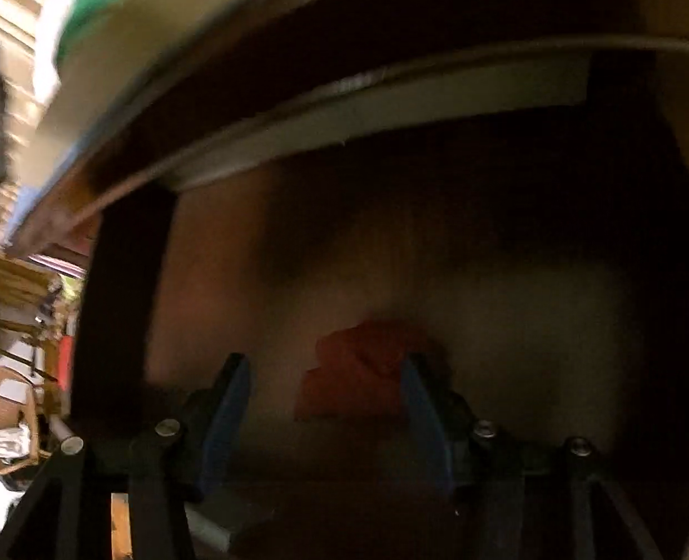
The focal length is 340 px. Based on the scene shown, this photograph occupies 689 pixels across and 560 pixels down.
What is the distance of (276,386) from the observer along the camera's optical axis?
0.22 m

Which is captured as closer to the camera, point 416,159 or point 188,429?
point 188,429

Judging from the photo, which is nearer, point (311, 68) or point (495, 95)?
point (311, 68)

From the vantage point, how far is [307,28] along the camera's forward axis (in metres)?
0.08

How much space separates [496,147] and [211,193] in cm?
25.9

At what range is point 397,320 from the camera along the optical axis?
195 mm

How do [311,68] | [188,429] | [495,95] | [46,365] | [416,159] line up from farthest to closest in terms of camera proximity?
[46,365], [416,159], [495,95], [311,68], [188,429]

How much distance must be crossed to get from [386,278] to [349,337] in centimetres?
4.2

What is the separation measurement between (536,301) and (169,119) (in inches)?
7.81

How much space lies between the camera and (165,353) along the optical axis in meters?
0.28

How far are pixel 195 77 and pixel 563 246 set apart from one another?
0.19m

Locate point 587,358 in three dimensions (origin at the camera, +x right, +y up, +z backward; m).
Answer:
(0.124, -0.040, -0.138)

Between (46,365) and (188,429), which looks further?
(46,365)

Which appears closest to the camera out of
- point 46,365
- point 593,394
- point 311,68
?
point 311,68

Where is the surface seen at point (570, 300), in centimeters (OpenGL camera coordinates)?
(11.8, -1.1, -15.0)

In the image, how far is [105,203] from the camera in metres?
0.21

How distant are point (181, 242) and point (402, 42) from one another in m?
0.29

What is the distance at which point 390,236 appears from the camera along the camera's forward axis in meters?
0.21

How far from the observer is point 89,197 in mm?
196

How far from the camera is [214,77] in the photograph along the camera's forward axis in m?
0.10

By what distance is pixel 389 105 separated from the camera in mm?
203

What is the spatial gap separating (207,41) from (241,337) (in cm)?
20.4

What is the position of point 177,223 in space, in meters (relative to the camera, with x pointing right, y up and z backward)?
(-0.175, 0.059, -0.326)
